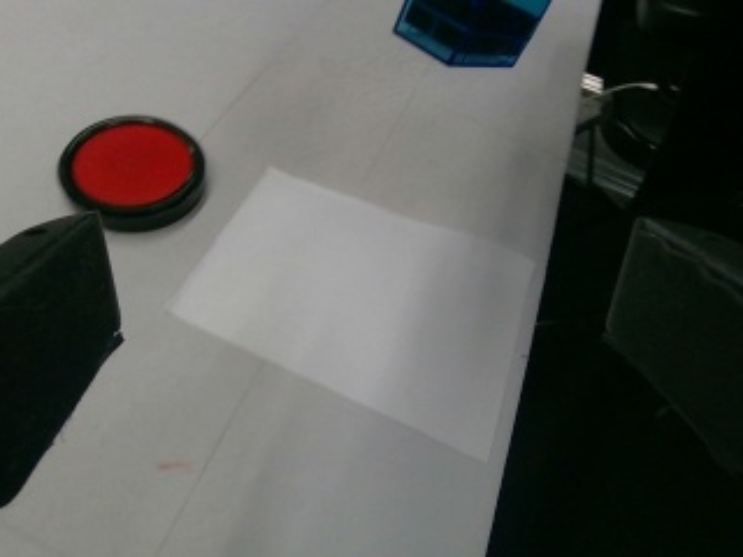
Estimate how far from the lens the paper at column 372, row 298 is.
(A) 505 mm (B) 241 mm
B
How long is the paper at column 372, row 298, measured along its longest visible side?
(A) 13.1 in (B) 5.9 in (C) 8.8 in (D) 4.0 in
B
